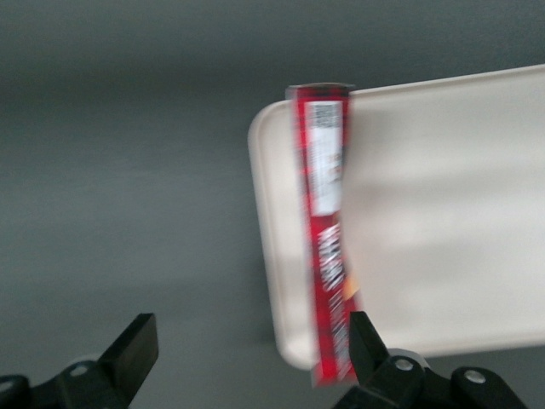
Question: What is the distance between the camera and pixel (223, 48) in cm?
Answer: 30.3

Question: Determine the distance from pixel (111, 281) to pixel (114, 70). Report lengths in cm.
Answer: 20.7

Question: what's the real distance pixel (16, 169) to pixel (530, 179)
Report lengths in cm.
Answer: 49.8

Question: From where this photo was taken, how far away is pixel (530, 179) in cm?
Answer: 31.2

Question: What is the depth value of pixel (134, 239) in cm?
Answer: 33.0

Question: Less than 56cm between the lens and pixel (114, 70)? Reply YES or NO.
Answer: YES.

